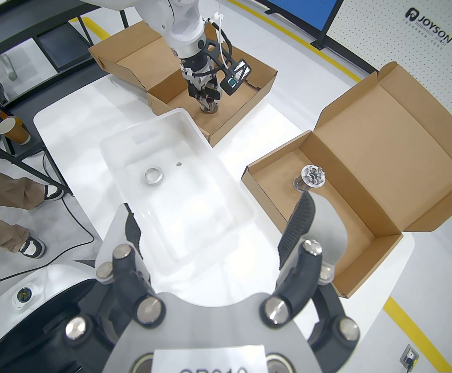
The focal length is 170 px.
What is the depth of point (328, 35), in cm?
136.6
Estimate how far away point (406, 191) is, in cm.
35.7
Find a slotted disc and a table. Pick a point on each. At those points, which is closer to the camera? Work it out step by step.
Slotted disc: at (312, 175), depth ≈ 39.2 cm
Table: at (81, 120), depth ≈ 46.0 cm
Compare the depths: 39.2 < 46.0
Closer: slotted disc
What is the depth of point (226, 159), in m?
0.453
